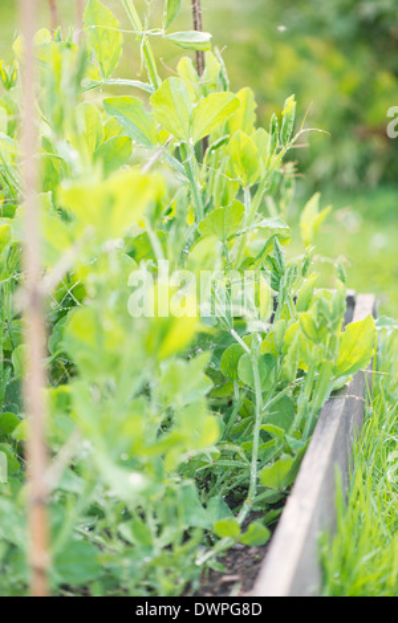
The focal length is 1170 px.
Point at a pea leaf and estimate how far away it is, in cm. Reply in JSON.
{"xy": [174, 108], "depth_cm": 123.8}
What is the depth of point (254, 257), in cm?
136.2
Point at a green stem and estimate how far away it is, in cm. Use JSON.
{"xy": [255, 442], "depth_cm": 122.1}
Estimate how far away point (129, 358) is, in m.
0.941
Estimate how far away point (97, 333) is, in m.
0.955
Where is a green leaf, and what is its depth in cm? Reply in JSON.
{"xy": [110, 203], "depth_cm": 92.8}
